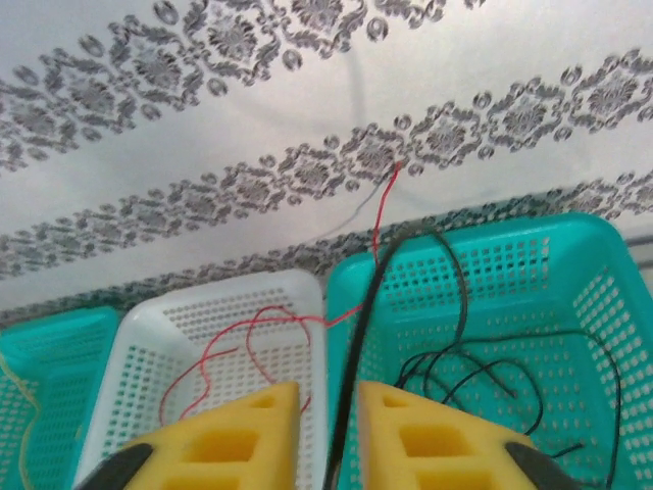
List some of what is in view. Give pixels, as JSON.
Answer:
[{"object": "black cable", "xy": [351, 388]}]

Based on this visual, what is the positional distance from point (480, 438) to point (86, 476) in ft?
1.551

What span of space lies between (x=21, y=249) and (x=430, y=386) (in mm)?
484

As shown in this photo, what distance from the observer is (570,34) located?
0.253 meters

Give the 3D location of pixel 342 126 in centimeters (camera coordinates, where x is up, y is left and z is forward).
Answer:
(9.7, -1.2, 31.6)

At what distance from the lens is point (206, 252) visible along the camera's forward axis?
1.528 feet

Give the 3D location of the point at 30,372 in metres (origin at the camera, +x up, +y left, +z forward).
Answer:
(-0.186, 0.450, 0.602)

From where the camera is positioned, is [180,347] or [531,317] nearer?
[531,317]

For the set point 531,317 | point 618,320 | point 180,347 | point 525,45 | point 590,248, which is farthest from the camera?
point 180,347

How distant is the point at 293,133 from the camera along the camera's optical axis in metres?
0.322

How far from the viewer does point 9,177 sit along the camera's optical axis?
0.361m

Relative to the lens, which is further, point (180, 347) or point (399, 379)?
point (180, 347)

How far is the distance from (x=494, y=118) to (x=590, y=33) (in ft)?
0.253

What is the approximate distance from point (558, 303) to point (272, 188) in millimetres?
314

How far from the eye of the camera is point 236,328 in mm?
505

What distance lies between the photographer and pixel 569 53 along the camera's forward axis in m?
0.265

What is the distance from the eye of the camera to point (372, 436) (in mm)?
68

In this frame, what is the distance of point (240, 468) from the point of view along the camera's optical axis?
0.058 meters
